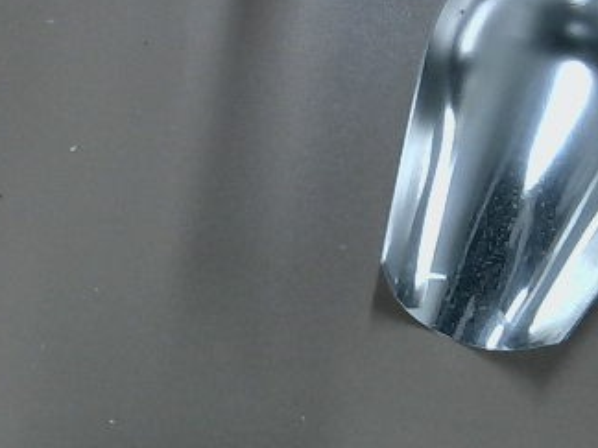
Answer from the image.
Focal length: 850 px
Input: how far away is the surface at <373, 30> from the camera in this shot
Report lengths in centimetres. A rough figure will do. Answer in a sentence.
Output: It's 33 centimetres away.
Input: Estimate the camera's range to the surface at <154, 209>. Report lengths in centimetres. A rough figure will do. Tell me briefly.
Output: Close to 32 centimetres.
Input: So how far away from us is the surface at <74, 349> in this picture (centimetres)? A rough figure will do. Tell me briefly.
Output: Close to 32 centimetres.
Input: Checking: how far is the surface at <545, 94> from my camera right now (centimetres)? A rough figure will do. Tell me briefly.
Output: Somewhere near 30 centimetres.
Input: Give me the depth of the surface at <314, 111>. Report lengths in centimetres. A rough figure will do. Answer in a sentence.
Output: It's about 33 centimetres away.
